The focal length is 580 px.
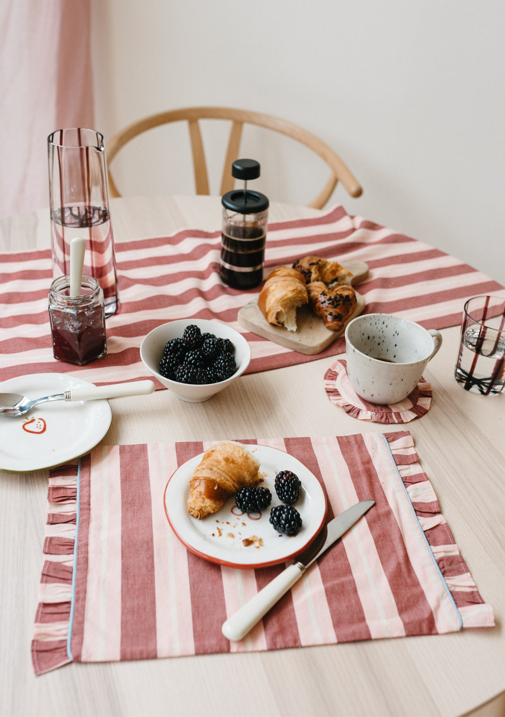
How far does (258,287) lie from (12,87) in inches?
51.6

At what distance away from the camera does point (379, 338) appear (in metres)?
1.01

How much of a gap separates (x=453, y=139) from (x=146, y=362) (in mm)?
1478

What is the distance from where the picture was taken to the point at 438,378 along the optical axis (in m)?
1.04

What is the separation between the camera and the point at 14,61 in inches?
75.8

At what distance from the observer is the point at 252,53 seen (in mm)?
2086

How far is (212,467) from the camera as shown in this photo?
0.75 meters

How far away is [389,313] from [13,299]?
77 cm

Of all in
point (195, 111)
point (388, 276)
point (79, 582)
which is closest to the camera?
point (79, 582)

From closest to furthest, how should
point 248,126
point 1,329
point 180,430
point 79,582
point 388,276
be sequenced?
point 79,582
point 180,430
point 1,329
point 388,276
point 248,126

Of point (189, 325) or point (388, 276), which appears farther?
point (388, 276)

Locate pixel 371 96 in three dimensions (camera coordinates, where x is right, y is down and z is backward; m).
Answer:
(0.40, -0.90, -1.97)

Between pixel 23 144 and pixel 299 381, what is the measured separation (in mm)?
1570

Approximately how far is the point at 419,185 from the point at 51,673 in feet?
6.25

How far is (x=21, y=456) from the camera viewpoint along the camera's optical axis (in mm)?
796

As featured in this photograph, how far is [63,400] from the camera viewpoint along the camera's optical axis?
899 millimetres

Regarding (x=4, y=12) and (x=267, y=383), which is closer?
(x=267, y=383)

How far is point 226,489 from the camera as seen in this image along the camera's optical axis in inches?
29.1

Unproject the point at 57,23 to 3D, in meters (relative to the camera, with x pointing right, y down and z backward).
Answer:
(-0.65, -1.11, -1.92)

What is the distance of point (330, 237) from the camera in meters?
1.45

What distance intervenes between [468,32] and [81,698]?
1931 millimetres

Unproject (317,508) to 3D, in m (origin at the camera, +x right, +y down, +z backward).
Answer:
(0.08, 0.19, -0.74)

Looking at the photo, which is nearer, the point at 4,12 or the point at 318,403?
the point at 318,403
